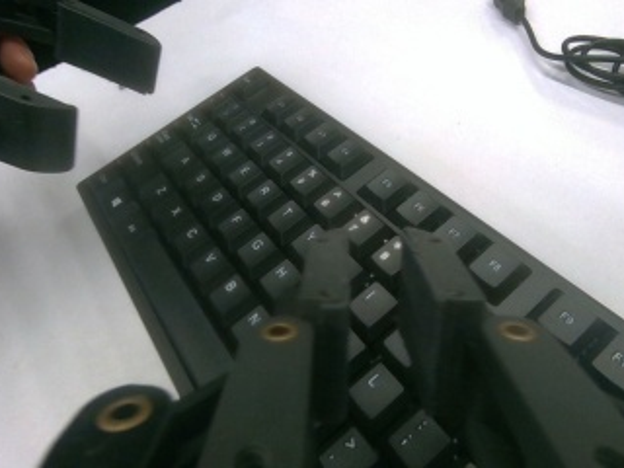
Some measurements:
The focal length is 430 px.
**Question:** please estimate depth for the surface at (568, 240)
(in mm)
**Answer:** 169 mm.

**Question:** What distance separates the surface at (305, 80) from the camera? (in mm)
**Answer:** 279 mm.

**Question:** What's the depth of the surface at (338, 20) in this frame? (in mm)
**Answer:** 314 mm.

